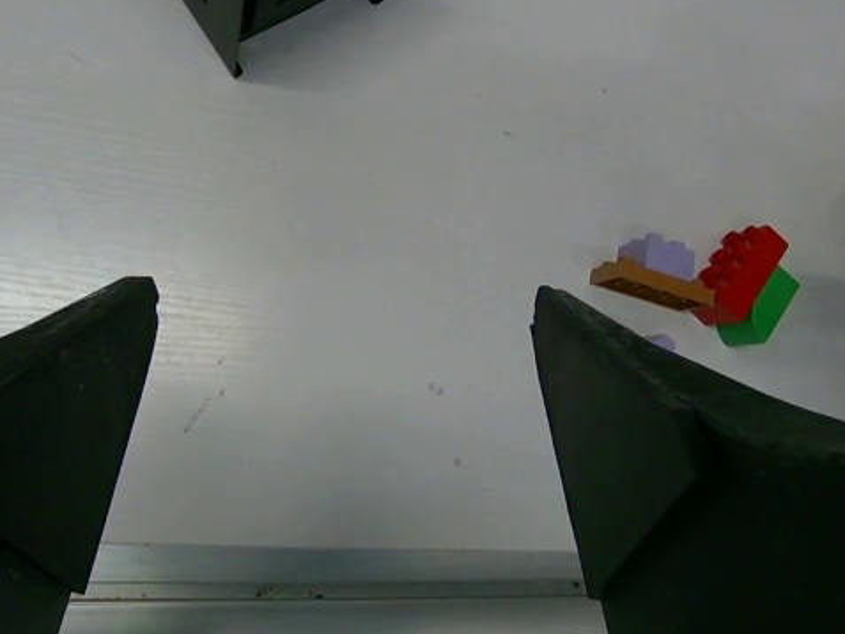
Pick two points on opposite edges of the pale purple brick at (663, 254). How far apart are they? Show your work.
True size ≈ 4.0 cm
Edge pixels: (629, 243), (696, 266)
Size in pixels = √((696 - 629)² + (266 - 243)²) = 71 px
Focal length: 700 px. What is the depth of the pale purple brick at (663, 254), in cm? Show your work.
Depth = focal length · true size / size in pixels = 700 · 4.0 / 71 = 39.4 cm
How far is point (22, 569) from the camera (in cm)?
9.4
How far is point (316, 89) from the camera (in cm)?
40.5
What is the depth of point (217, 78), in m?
0.392
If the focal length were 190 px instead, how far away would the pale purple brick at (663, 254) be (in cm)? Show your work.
Depth = focal length · true size / size in pixels = 190 · 4.0 / 71 = 10.7 cm
